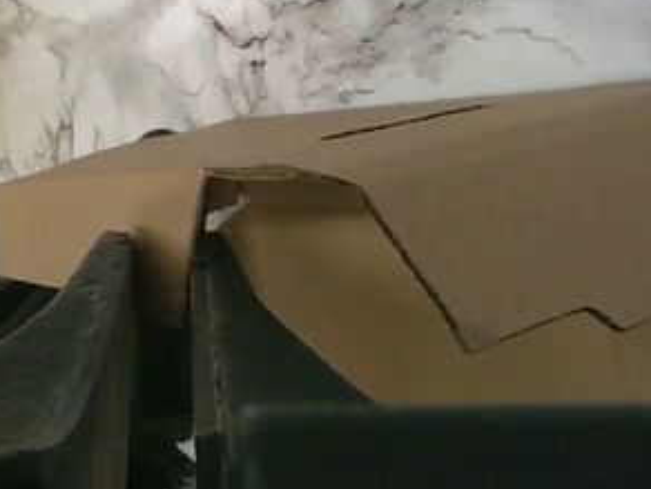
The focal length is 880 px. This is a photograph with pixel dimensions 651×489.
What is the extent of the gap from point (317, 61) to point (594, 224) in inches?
4.94

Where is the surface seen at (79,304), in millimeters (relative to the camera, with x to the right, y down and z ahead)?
(-30, 8, 107)

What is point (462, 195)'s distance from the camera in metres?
0.12

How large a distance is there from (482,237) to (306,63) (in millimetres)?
135

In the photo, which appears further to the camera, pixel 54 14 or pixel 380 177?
pixel 54 14

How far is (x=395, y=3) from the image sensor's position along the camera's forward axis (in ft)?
0.68

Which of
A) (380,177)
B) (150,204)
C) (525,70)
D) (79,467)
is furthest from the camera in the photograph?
(525,70)

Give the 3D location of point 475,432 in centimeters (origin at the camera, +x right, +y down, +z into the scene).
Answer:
(0.6, 0.7, 3.6)

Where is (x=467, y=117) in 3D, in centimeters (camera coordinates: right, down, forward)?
(2.5, -2.3, 16.0)

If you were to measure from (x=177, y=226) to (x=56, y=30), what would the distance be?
249mm

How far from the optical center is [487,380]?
174mm

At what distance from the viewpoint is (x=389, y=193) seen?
11.3 cm

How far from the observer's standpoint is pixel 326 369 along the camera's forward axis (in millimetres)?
91

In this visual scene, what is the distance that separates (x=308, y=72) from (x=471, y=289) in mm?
141

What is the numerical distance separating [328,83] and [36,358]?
0.515 ft

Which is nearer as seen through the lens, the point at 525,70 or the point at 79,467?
the point at 79,467

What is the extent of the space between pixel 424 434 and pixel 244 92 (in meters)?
0.24

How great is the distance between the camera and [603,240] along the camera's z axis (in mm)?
121

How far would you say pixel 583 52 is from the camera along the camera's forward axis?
17.4cm

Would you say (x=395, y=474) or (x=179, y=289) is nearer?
(x=395, y=474)

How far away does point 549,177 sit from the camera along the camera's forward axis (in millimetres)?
125

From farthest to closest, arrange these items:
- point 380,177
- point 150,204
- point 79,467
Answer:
point 150,204 → point 380,177 → point 79,467

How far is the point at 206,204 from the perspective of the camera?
0.447ft
